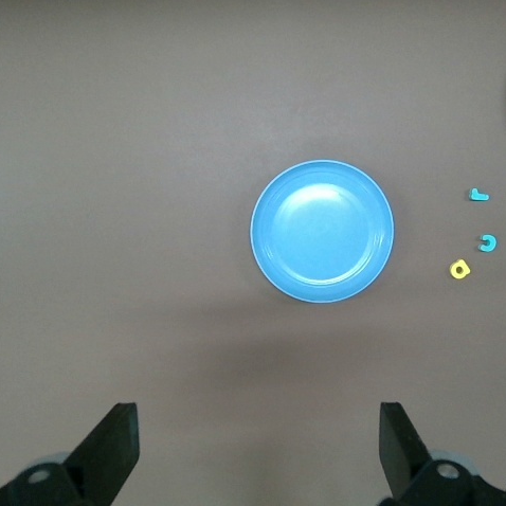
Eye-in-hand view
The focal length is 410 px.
Relative to the hand, does the blue plate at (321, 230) fall on the left or right? Format: JSON
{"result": "right"}
Going 0.21 m along the direction the fingers point: short of the blue plate still? Format: JSON
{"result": true}
gripper cam: up or down to line up with the blue plate? Format: JSON
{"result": "up"}
